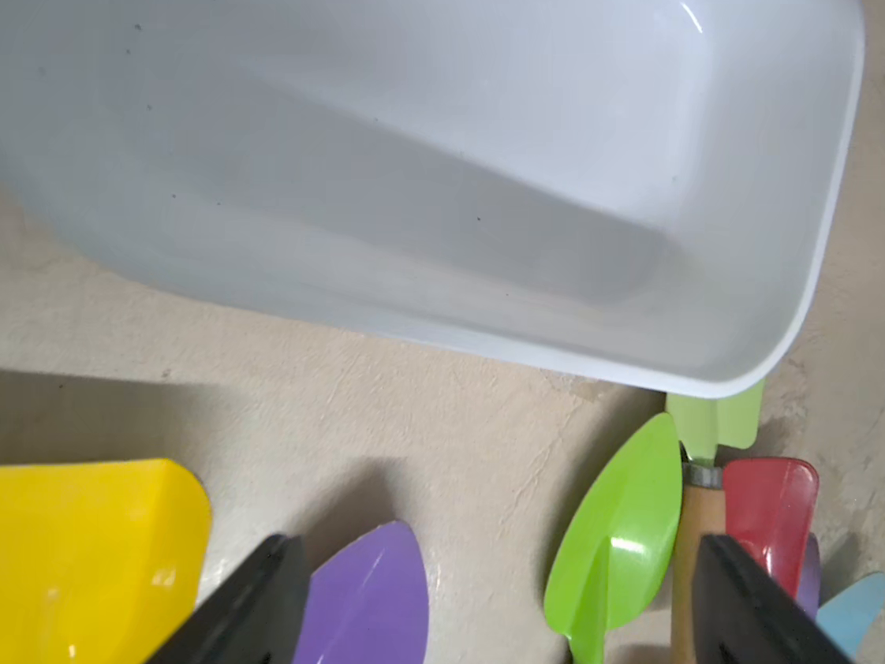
Input: If the gripper moves 30 centimeters in the direction it points, is it still short of the pale green shovel at pixel [714, 424], or not?
[A] No
[B] Yes
Output: A
Input: Compute the distance from the fingertips to the red shovel at pixel [772, 486].
[A] 75.8 centimeters
[B] 13.5 centimeters
[C] 42.7 centimeters
[D] 24.0 centimeters
Output: D
Input: By how much, and which way, is the pale green shovel at pixel [714, 424] off to the side of the gripper?
[A] 10.9 centimeters right
[B] 10.9 centimeters left
Output: A
